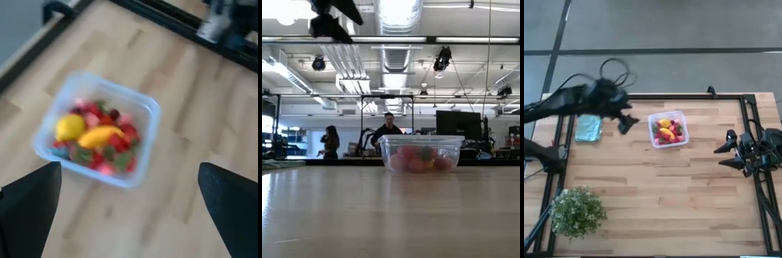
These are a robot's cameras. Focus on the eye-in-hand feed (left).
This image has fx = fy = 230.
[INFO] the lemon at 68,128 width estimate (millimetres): 55
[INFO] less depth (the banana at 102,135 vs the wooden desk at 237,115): banana
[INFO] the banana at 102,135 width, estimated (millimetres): 39
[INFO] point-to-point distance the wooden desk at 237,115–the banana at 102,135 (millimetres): 370
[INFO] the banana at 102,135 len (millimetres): 76
